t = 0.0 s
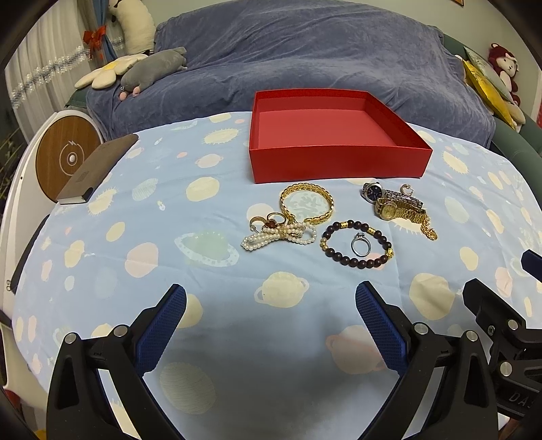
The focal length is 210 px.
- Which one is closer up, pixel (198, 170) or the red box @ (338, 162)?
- Going with the red box @ (338, 162).
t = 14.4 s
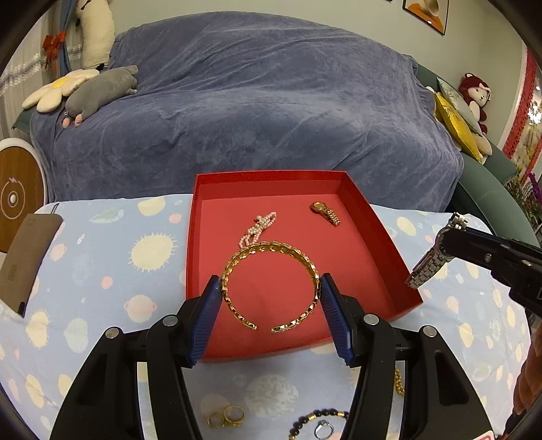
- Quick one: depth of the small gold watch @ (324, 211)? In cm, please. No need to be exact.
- Roughly 31 centimetres from the viewpoint.
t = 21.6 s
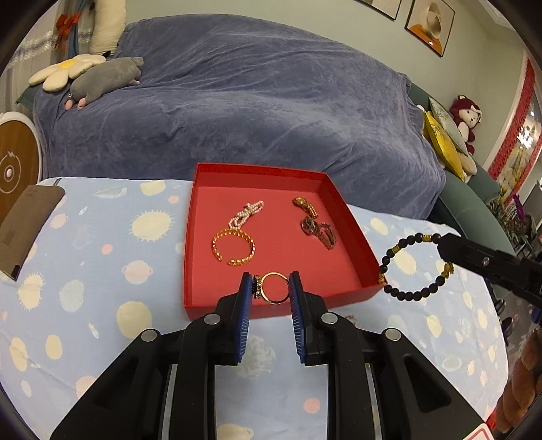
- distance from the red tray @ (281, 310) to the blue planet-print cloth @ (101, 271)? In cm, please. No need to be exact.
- I get 23 centimetres.
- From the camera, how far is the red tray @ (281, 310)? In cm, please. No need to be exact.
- 21 centimetres from the camera.
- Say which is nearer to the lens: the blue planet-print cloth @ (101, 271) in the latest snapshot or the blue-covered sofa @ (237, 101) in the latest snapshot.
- The blue planet-print cloth is nearer the lens.
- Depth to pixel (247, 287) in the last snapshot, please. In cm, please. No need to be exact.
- Somewhere near 11 centimetres.
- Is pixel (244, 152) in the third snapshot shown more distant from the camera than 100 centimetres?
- Nope
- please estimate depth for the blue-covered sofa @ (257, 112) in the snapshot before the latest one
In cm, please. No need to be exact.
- Roughly 63 centimetres.
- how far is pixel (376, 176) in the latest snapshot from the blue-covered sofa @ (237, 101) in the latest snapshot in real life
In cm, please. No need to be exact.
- That's roughly 67 centimetres.
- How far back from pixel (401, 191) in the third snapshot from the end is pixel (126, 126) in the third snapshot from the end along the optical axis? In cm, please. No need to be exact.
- Looks like 55 centimetres.
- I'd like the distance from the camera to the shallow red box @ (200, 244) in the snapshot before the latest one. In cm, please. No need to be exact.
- Looks like 26 centimetres.
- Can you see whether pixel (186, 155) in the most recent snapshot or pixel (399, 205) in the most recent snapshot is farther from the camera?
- Pixel (399, 205) in the most recent snapshot, I'd say.
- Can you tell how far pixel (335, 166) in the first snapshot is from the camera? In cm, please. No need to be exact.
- 23 centimetres from the camera.
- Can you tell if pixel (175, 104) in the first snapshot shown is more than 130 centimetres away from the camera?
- Nope
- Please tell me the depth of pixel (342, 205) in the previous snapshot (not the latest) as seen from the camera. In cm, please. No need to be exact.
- Roughly 34 centimetres.
